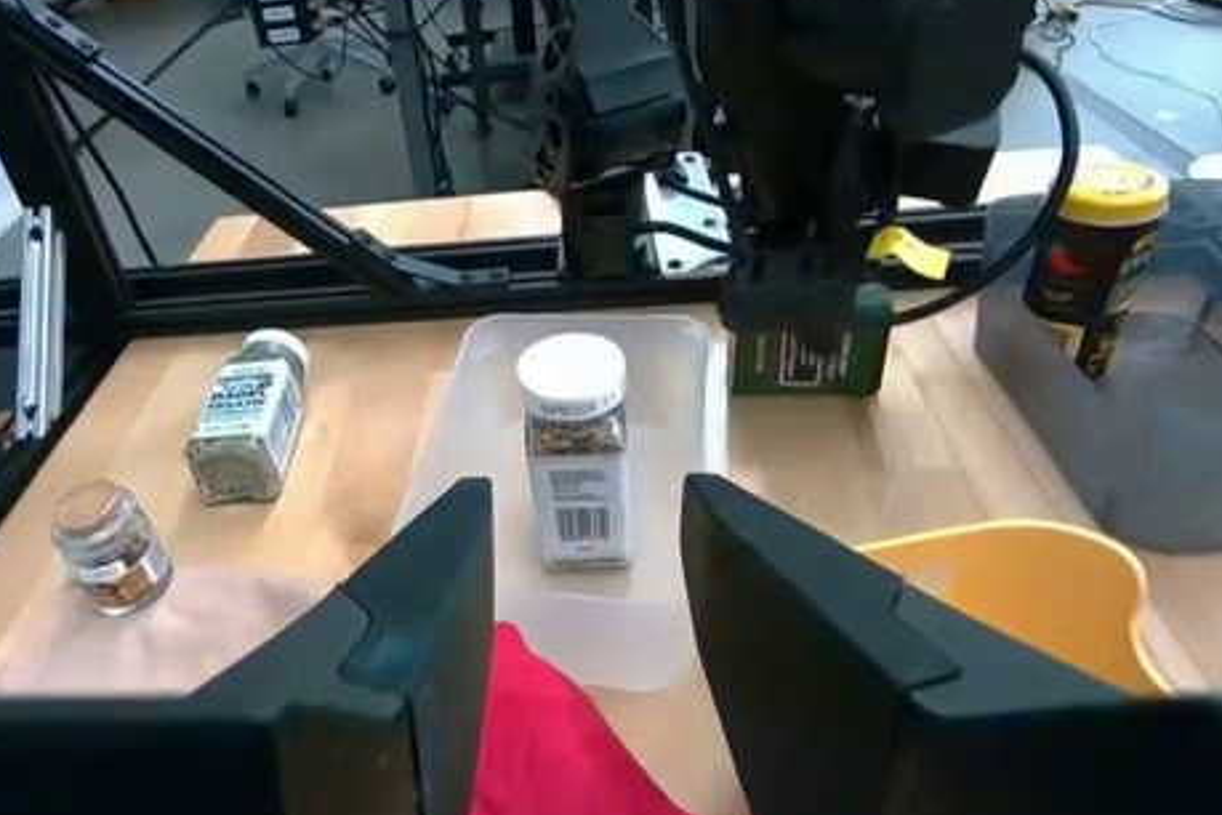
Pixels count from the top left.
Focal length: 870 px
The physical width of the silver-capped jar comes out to 39 millimeters.
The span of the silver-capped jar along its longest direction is 107 millimeters.
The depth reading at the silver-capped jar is 355 millimeters.
